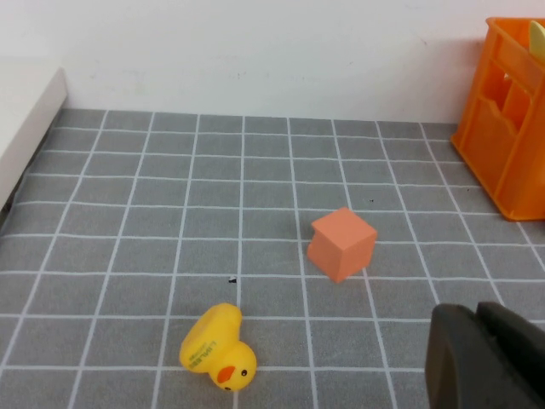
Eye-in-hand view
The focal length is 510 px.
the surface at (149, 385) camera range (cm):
32.4
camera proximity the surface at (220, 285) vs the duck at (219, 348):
duck at (219, 348)
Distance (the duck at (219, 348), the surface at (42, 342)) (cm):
12.7
